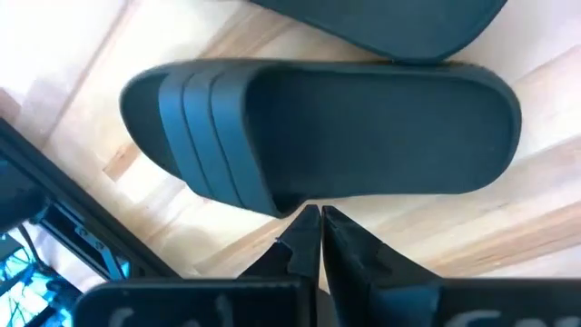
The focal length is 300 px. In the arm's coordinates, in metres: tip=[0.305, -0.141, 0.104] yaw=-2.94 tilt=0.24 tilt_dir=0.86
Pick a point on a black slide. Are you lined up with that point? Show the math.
Black slide: pixel (277, 133)
Where the gripper would land: (335, 132)
Error right in the picture ≈ -0.037 m
Error up in the picture ≈ -0.002 m
Picture right, in the arm's axes = (cos(yaw), sin(yaw)) = (cos(-2.94), sin(-2.94)) = (-0.980, -0.200)
Picture up, in the arm's axes = (-sin(yaw), cos(yaw)) = (0.200, -0.980)
Move = error right · picture right + error up · picture up = -0.037 · (-0.980, -0.200) + (-0.002) · (0.200, -0.980) = (0.036, 0.009) m
Target = tip + move = (0.305, -0.141) + (0.036, 0.009) = (0.341, -0.132) m
Distance to move = √(0.036² + 0.009²) = 0.037 m
Lined up (within 0.02 m)? 0.037 ≥ 0.02, so no
